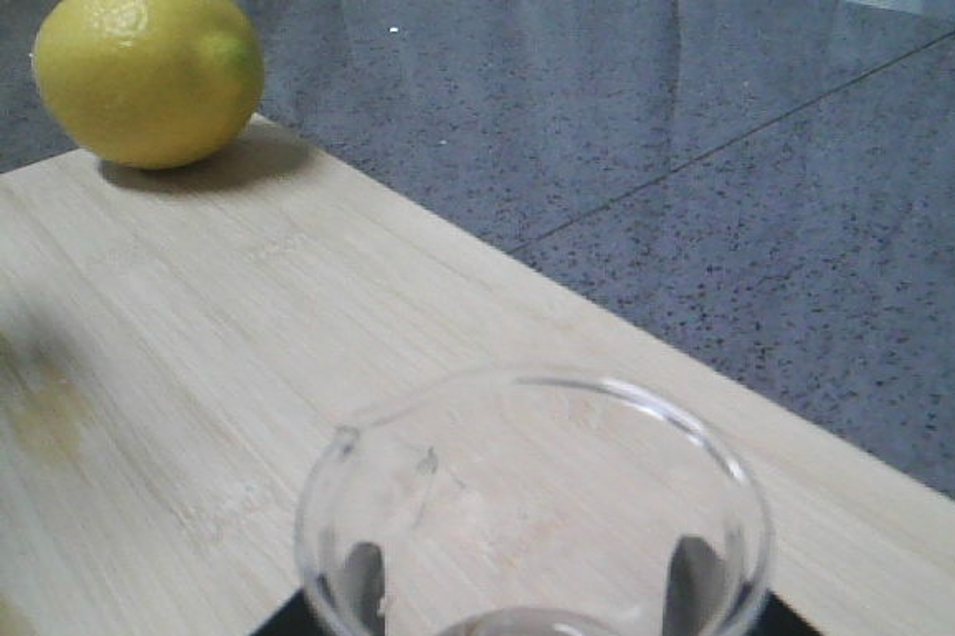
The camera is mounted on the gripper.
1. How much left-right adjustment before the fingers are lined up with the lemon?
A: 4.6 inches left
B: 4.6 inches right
A
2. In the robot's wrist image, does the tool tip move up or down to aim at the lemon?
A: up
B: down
A
